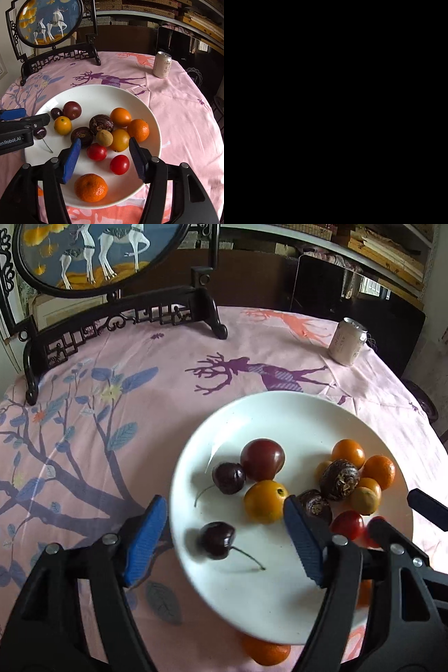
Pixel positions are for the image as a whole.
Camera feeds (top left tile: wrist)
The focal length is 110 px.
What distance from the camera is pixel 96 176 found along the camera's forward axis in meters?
0.124

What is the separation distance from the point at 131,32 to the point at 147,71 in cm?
74.5

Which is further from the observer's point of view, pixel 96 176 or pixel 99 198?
pixel 96 176

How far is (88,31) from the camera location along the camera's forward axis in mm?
876

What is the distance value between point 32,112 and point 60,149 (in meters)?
0.162

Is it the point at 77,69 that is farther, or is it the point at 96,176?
the point at 77,69

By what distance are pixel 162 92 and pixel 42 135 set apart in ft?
1.023

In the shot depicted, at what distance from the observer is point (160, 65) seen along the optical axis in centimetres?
31.7

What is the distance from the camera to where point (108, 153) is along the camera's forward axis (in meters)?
0.175

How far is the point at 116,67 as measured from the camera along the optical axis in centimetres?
39.3

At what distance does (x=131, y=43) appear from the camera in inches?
34.67

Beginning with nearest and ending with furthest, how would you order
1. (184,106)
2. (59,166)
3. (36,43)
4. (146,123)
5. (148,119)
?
1. (59,166)
2. (146,123)
3. (148,119)
4. (184,106)
5. (36,43)

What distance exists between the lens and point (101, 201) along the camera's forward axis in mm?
104

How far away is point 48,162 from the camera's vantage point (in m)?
0.066

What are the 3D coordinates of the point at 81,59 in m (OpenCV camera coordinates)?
(-0.144, -0.250, 0.446)

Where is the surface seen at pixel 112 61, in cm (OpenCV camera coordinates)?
(0.5, -22.2, 43.4)
